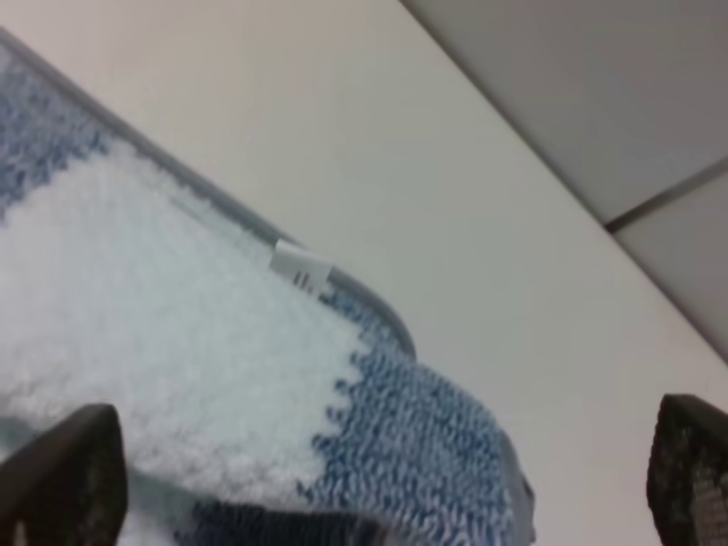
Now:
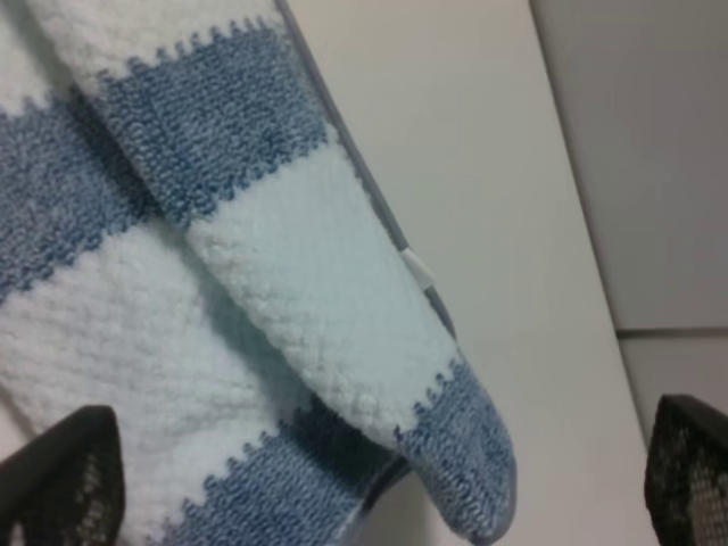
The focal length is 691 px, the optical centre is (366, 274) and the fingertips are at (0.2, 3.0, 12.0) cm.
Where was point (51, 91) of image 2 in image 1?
out of view
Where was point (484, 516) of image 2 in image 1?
out of view
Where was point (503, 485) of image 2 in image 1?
[495, 488]
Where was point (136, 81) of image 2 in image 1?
out of view
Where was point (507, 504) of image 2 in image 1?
[510, 513]
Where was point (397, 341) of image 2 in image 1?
[259, 364]
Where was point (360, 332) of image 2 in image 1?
[194, 376]
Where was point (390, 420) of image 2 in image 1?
[285, 477]
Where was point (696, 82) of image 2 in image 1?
out of view
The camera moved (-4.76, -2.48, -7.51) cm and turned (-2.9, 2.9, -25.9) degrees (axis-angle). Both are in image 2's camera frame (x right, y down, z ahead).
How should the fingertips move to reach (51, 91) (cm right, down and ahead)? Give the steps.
Match in image 1: out of view, so can't triangulate
Depth by eye ≈ 21.7 cm
Right of the camera = (x − centre x) × depth ÷ focal length = (51 − 366) × 21.7 ÷ 691 = -9.9 cm
Down from the camera = (y − centre y) × depth ÷ focal length = (91 − 274) × 21.7 ÷ 691 = -5.7 cm
Offset = (right, down, depth) − fingertips = (-9.9, -5.7, 21.7) − (0.2, 3.0, 12.0) = (-10.1, -8.7, 9.7) cm
Is that point where the fingertips would close? no
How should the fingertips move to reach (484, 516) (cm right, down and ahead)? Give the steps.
Match in image 1: out of view, so can't triangulate
Depth by eye ≈ 22.6 cm
Right of the camera = (x − centre x) × depth ÷ focal length = (484 − 366) × 22.6 ÷ 691 = 3.9 cm
Down from the camera = (y − centre y) × depth ÷ focal length = (516 − 274) × 22.6 ÷ 691 = 7.9 cm
Offset = (right, down, depth) − fingertips = (3.9, 7.9, 22.6) − (0.2, 3.0, 12.0) = (3.7, 4.9, 10.6) cm
Is that point where the fingertips would close? no
